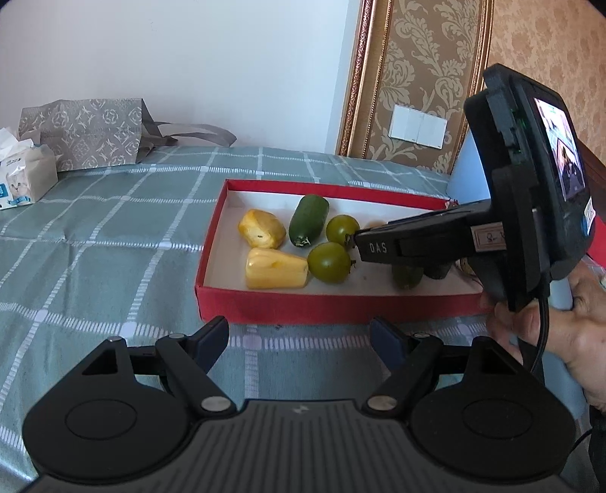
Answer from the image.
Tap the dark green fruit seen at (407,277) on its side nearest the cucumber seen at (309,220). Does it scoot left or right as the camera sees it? Right.
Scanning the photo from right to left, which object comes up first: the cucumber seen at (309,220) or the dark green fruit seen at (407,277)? The dark green fruit.
